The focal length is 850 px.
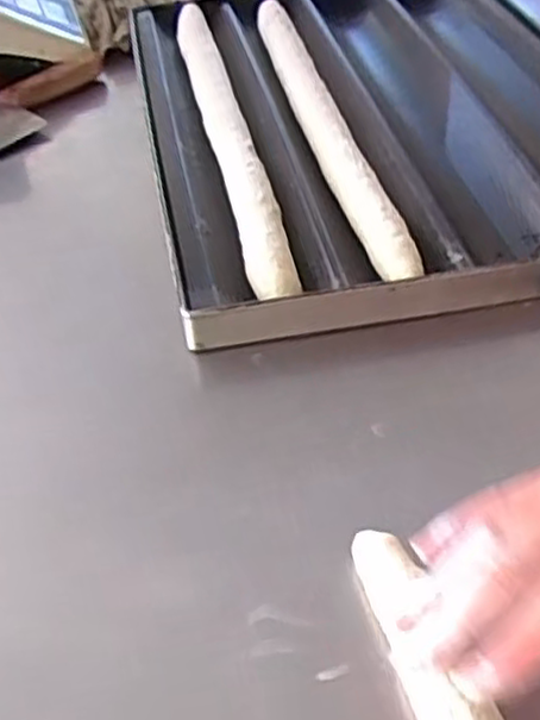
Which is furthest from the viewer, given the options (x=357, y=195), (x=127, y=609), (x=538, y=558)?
(x=357, y=195)

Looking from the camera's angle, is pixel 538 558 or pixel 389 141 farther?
pixel 389 141

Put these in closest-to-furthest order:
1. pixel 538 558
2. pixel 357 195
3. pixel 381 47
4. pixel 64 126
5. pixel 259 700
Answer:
pixel 538 558
pixel 259 700
pixel 357 195
pixel 64 126
pixel 381 47

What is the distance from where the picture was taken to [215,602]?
0.437m

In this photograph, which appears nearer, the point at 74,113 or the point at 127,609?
the point at 127,609

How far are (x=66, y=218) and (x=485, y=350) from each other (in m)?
0.388

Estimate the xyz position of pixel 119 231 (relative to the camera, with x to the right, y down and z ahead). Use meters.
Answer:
(-0.132, -0.110, 0.750)

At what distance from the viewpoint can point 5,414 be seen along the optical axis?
553 millimetres

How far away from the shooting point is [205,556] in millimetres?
461

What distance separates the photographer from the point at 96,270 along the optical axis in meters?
0.694

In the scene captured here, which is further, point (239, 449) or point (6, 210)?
point (6, 210)

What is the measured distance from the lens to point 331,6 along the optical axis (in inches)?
41.33

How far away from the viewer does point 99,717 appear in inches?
15.19

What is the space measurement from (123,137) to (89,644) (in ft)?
1.853

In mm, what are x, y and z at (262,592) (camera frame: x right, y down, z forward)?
(-4, 122, 439)

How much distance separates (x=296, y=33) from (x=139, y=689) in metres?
0.750

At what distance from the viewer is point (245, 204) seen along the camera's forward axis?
68.8cm

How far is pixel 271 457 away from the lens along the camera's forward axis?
0.514 metres

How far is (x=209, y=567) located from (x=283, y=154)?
429 mm

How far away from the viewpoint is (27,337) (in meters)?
0.620

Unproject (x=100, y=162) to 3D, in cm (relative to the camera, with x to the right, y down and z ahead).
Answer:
(-16.1, -18.5, 82.1)

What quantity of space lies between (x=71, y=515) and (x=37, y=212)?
365 mm

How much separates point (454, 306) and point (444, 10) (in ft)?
1.836
